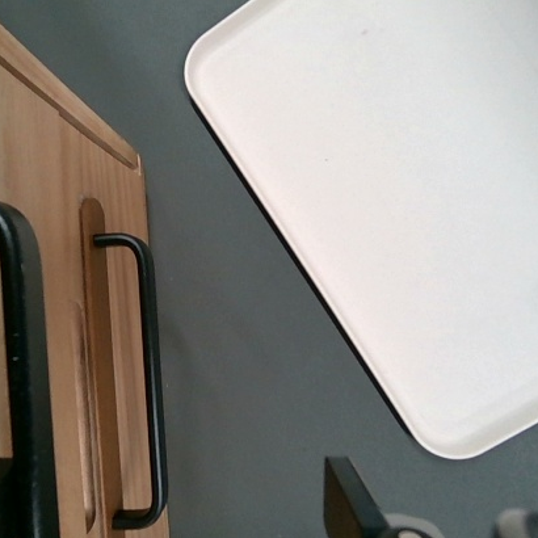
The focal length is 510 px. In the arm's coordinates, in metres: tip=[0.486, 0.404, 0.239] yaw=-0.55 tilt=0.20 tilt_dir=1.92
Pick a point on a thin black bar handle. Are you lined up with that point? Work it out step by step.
Thin black bar handle: pixel (126, 518)
Going straight down, the gripper lands at: (241, 356)
Gap right in the picture ≈ -0.054 m
Gap up in the picture ≈ -0.074 m
Picture right, in the arm's axes = (cos(yaw), sin(yaw)) = (cos(-0.55), sin(-0.55)) = (0.853, -0.523)
Picture up, in the arm's axes = (-sin(yaw), cos(yaw)) = (0.523, 0.853)
Move = gap right × picture right + gap up × picture up = -0.054 × (0.853, -0.523) + (-0.074) × (0.523, 0.853) = (-0.085, -0.035) m
New position = tip + move = (0.486, 0.404) + (-0.085, -0.035) = (0.401, 0.369) m
Distance to move = √((-0.085)² + (-0.035)²) = 0.092 m
Lined up (within 0.02 m)? 0.092 ≥ 0.02, so no
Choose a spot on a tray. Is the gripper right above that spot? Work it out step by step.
Tray: pixel (419, 127)
Going straight down, the gripper lands at: (241, 356)
Gap right in the picture ≈ 0.137 m
Gap up in the picture ≈ 0.172 m
Picture right, in the arm's axes = (cos(yaw), sin(yaw)) = (cos(-0.55), sin(-0.55)) = (0.853, -0.523)
Picture up, in the arm's axes = (-sin(yaw), cos(yaw)) = (0.523, 0.853)
Move = gap right × picture right + gap up × picture up = 0.137 × (0.853, -0.523) + 0.172 × (0.523, 0.853) = (0.207, 0.075) m
New position = tip + move = (0.486, 0.404) + (0.207, 0.075) = (0.693, 0.479) m
Distance to move = √(0.207² + 0.075²) = 0.220 m
Lined up (within 0.02 m)? 0.220 ≥ 0.02, so no
